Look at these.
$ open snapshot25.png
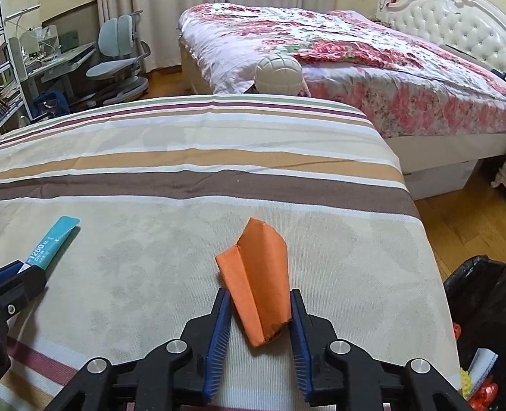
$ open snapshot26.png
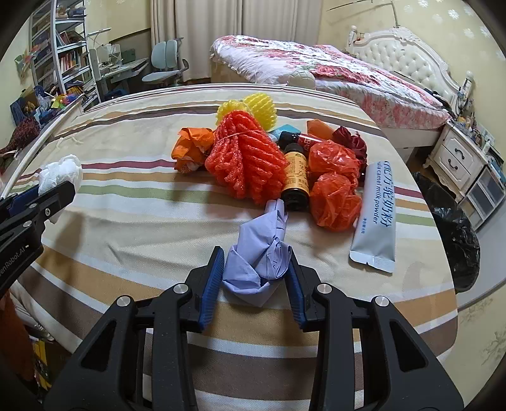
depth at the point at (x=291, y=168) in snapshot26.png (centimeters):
15.4
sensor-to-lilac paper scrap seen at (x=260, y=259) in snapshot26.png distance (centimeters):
10.5
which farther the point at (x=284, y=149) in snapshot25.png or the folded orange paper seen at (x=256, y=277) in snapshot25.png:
point at (x=284, y=149) in snapshot25.png
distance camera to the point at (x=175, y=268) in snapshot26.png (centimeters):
11.8
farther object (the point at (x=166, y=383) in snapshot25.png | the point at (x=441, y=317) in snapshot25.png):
point at (x=441, y=317) in snapshot25.png
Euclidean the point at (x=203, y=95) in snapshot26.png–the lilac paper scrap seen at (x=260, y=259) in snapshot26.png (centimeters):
34.7
